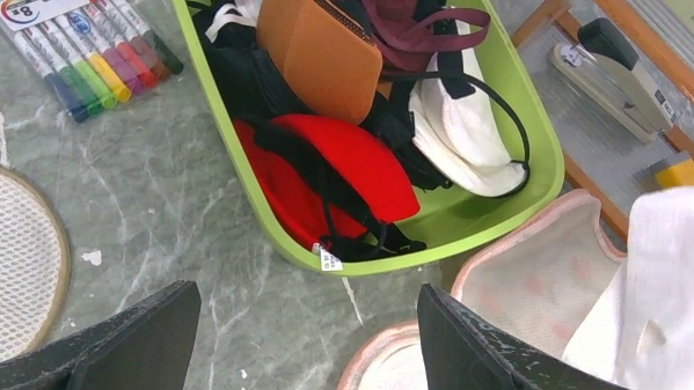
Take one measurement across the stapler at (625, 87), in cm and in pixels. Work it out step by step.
Physical size ≈ 13.6 cm
Opposite edges: (578, 40), (668, 129)
Size in pixels = √((668 − 578)² + (129 − 40)²) = 127 px
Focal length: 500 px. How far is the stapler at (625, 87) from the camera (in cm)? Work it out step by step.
Distance from the camera = focal length × physical size / size in pixels = 500 × 13.6 / 127 = 53.5 cm
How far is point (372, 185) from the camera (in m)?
0.328
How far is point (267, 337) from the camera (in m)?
0.374
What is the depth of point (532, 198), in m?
0.417
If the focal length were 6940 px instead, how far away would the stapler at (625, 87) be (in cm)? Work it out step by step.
Distance from the camera = focal length × physical size / size in pixels = 6940 × 13.6 / 127 = 743.2 cm
